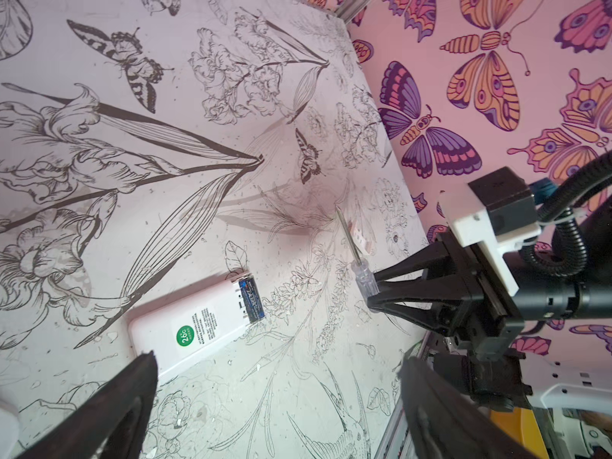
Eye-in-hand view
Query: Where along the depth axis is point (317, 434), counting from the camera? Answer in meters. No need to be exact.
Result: 0.32
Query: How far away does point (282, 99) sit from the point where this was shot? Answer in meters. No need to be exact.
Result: 0.41
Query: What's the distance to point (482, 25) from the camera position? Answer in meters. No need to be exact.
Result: 0.58
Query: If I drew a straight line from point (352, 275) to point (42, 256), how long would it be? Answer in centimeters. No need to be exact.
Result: 39
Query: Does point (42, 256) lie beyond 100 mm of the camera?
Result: yes
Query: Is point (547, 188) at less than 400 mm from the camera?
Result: yes
